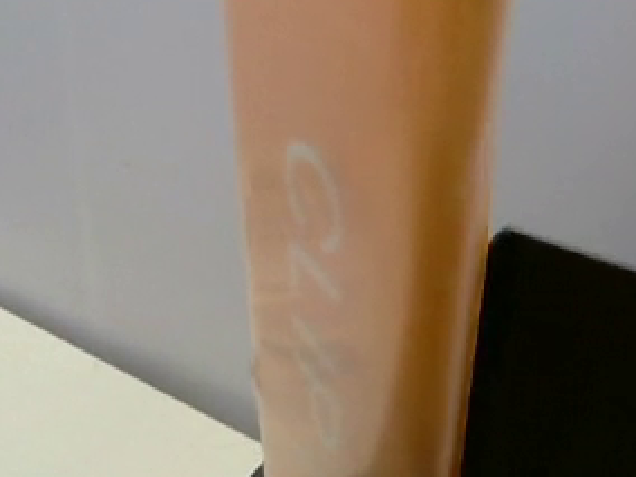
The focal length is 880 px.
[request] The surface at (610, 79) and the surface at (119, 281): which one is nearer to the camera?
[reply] Looks like the surface at (610, 79).
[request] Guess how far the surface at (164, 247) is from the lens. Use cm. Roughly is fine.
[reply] I'd say 63 cm.
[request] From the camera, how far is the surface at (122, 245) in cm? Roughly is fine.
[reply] I'd say 66 cm.
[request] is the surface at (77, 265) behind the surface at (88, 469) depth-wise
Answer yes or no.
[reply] Yes
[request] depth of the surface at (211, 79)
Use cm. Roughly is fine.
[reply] 54 cm or so.
